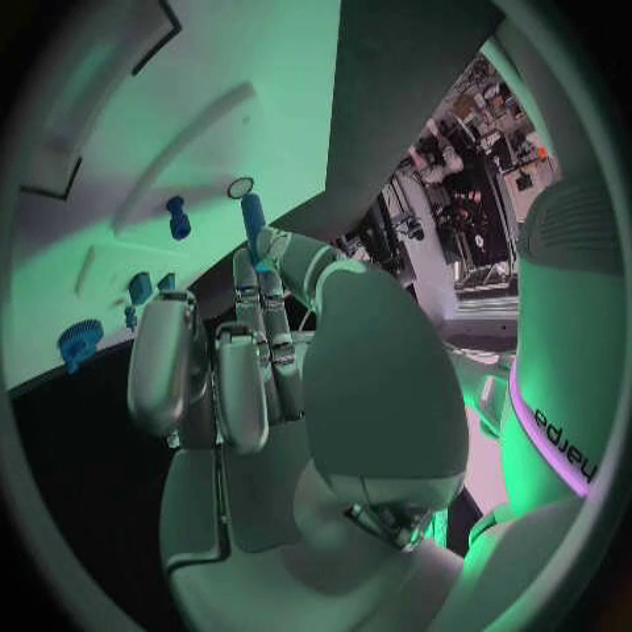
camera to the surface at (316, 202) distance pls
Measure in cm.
Somewhere near 24.4 centimetres.
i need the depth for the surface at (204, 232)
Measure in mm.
Close to 143 millimetres.
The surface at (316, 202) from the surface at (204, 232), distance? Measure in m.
Just about 0.165 metres.
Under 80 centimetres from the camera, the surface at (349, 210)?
yes
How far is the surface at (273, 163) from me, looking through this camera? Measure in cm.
Looks like 12.4 centimetres.
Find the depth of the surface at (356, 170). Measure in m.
Depth: 0.209 metres.
